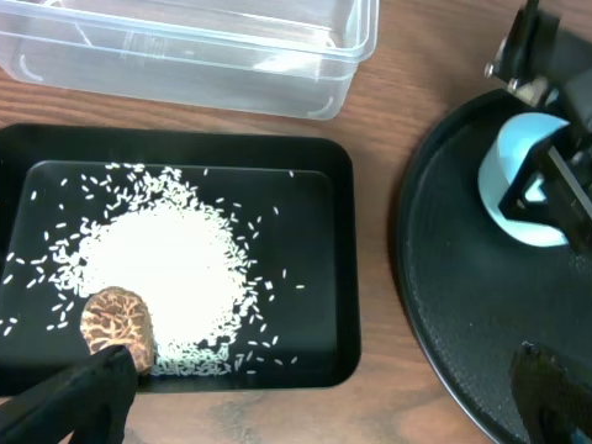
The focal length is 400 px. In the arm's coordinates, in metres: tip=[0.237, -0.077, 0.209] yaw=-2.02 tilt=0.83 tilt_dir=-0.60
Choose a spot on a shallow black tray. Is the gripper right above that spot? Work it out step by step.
Shallow black tray: pixel (496, 294)
Spot straight below the gripper: (276, 369)
Offset right in the picture: about 0.180 m
Offset up in the picture: about 0.061 m
Picture right, in the arm's axes = (cos(yaw), sin(yaw)) = (cos(-2.02), sin(-2.02)) = (-0.434, -0.901)
Picture up, in the arm's axes = (-sin(yaw), cos(yaw)) = (0.901, -0.434)
Move = offset right * picture right + offset up * picture up = 0.180 * (-0.434, -0.901) + 0.061 * (0.901, -0.434) = (-0.023, -0.189) m
Goal = tip + move = (0.237, -0.077) + (-0.023, -0.189) = (0.214, -0.266) m
Length of the move = sqrt((-0.023)^2 + (-0.189)^2) = 0.190 m
Lined up (within 0.02 m)? 0.190 >= 0.02, so no
